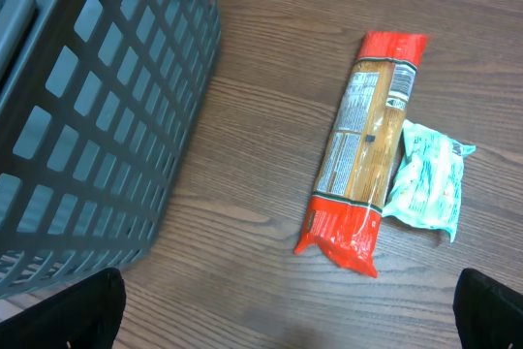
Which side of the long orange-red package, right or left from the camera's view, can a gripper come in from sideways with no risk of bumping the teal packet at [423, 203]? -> left
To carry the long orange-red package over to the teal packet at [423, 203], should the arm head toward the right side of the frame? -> yes
